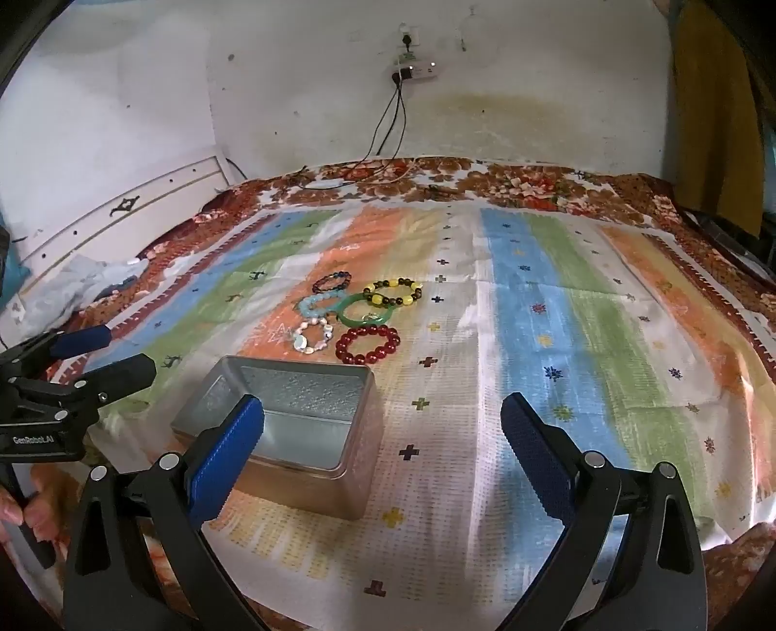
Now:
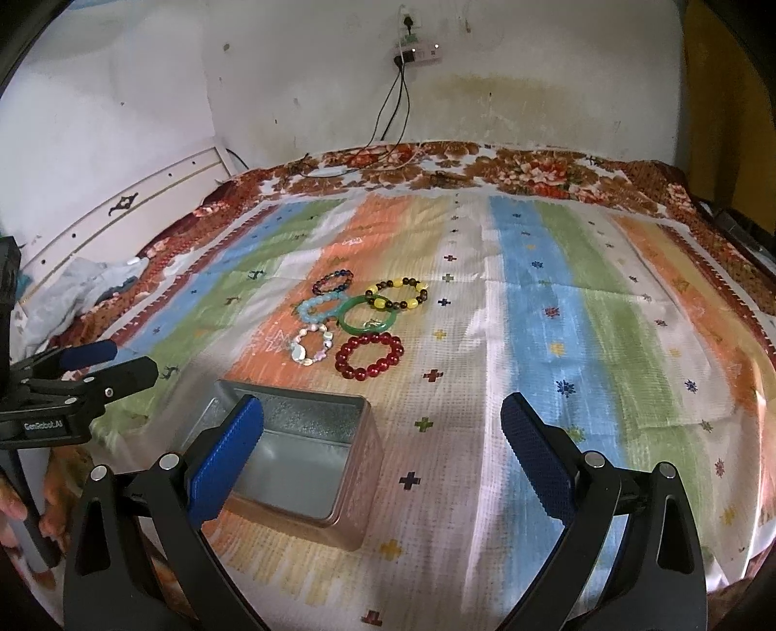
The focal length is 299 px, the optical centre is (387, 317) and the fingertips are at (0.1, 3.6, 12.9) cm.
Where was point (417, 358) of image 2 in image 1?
[413, 347]
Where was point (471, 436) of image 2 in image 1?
[465, 413]
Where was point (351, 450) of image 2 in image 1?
[354, 419]
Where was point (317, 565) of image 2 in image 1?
[319, 536]
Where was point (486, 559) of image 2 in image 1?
[486, 526]
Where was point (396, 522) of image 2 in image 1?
[398, 490]
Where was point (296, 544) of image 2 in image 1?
[298, 516]
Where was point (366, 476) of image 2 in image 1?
[369, 442]
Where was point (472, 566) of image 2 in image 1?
[473, 533]
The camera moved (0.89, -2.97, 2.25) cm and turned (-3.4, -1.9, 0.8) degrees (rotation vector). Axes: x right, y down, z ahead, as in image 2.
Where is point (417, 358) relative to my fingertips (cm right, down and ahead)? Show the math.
In image 1: (413, 347)
Lens distortion: small
Without the rotation = (413, 347) rotated by (3.4, 1.9, -0.8) degrees = (423, 329)
Disparity in y = 329 - 358 = -29 px
Pixels from centre = 329 - 317 = 12 px
Depth = (focal length × move down - pixels from centre × move ahead) / disparity = (299 × (-2.97) - 12 × 2.25) / (-29) = (-888.03 - 27) / (-29) = -915.03 / (-29) = 31.6 cm
Right of the camera = (x - centre x) × depth / focal length = (417 - 387) × 31.6 / 299 = 3.2 cm
Down from the camera = (y - centre y) × depth / focal length = (358 - 317) × 31.6 / 299 = 4.3 cm
Offset = (right, down, depth) - fingertips = (3.2, 4.3, 31.6) - (0.1, 3.6, 12.9) = (3.1, 0.7, 18.7) cm
If I closed now, would that point be between the fingertips? no
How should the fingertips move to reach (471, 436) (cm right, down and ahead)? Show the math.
In image 1: (465, 413)
Lens distortion: too large to triangulate
Estimated depth ≈ 22.2 cm
Right of the camera ≈ 6.8 cm
Down from the camera ≈ 9.6 cm
Offset = (right, down, depth) - fingertips = (6.8, 9.6, 22.2) - (0.1, 3.6, 12.9) = (6.7, 6.0, 9.3) cm
If I closed now, would that point be between the fingertips? no
